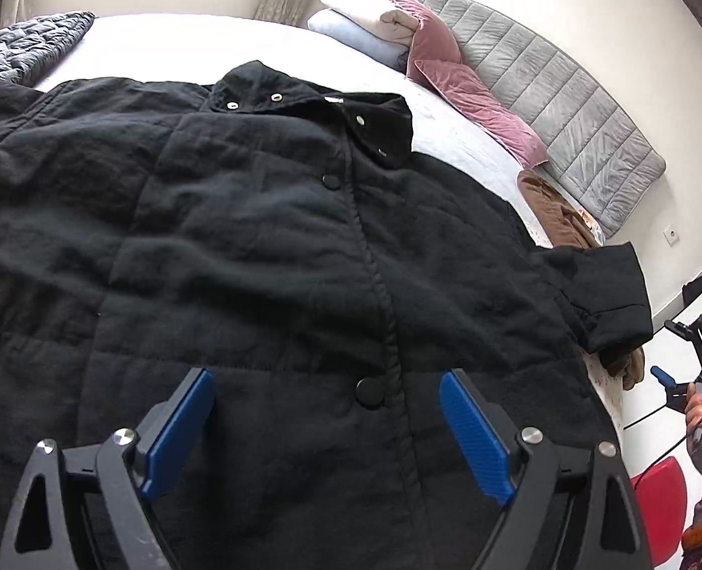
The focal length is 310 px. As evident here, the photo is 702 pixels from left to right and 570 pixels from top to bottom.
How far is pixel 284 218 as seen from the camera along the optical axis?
0.17m

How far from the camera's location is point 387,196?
0.779 ft

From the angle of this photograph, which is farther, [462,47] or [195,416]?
[462,47]

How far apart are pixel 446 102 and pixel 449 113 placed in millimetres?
235

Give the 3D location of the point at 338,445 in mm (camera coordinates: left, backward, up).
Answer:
(4, -117, -68)

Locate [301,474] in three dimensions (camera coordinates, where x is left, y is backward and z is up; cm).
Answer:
(1.8, -10.3, -7.4)

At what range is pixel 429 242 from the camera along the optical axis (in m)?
0.23

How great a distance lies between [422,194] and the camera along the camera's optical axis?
27.0 centimetres

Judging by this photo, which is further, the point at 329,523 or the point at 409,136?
the point at 409,136

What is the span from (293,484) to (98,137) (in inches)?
8.37

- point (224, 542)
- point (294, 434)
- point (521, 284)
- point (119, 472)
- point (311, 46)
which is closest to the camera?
point (119, 472)

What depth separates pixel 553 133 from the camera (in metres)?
1.11

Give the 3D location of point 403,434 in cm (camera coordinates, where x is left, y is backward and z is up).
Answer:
(-2.6, -13.3, -7.1)

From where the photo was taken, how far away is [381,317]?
16.1 cm

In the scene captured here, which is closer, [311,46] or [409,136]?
[409,136]

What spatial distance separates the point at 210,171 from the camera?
168 mm

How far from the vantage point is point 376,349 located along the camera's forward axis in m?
0.15

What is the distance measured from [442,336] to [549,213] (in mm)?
590

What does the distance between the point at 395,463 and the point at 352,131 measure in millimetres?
280

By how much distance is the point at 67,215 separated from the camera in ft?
0.34

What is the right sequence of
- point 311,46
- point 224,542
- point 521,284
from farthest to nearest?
point 311,46, point 521,284, point 224,542

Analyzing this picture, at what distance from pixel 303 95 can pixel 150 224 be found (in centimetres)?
21.5

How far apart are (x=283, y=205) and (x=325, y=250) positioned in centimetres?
3.9
